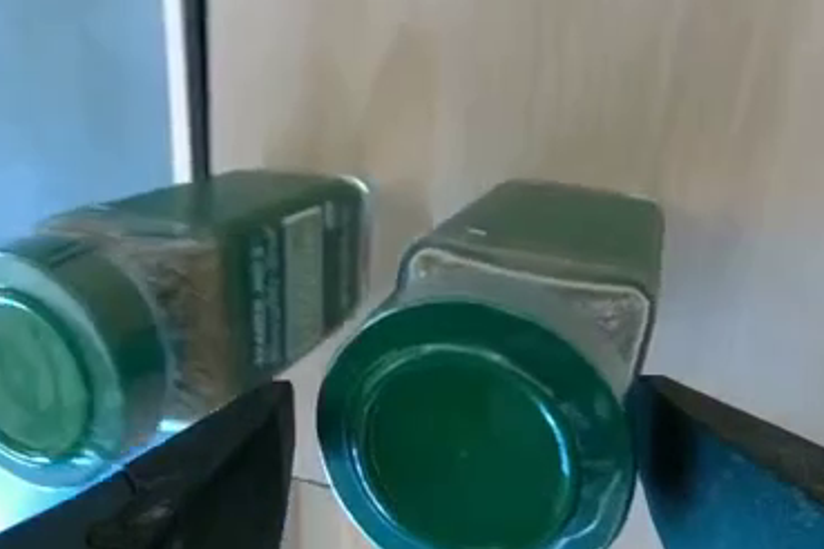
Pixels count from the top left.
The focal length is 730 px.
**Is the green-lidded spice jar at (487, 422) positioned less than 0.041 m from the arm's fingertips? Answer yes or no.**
Yes.

